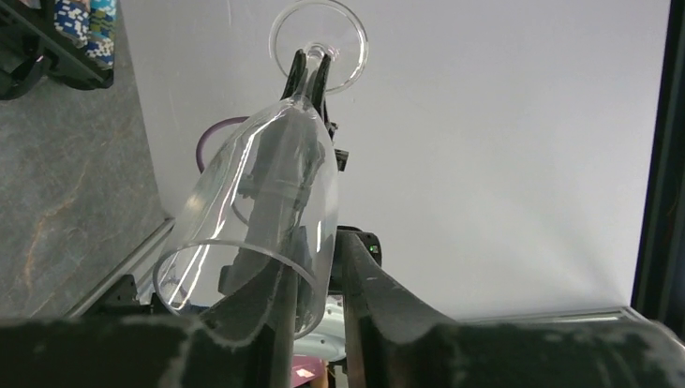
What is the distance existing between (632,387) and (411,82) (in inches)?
28.73

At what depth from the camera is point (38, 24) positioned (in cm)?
36.6

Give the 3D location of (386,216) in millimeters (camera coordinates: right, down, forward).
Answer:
(85, 43, 792)

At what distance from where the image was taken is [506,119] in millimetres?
749

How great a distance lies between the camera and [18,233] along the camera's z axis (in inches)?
15.18

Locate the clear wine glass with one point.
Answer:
[267, 182]

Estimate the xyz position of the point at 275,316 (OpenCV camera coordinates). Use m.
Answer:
(-0.013, 0.023, 0.077)

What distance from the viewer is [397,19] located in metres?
0.69

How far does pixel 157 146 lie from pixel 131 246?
0.660 feet

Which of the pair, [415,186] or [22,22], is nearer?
[22,22]

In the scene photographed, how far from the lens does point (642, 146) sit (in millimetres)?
779

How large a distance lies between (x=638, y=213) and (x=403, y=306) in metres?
0.94

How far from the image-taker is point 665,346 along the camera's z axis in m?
0.03

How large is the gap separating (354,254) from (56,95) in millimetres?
498

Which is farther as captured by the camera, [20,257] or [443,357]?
[20,257]

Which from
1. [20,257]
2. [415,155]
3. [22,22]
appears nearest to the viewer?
[22,22]

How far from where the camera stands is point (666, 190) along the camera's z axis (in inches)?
31.53

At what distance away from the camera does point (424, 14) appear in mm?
692
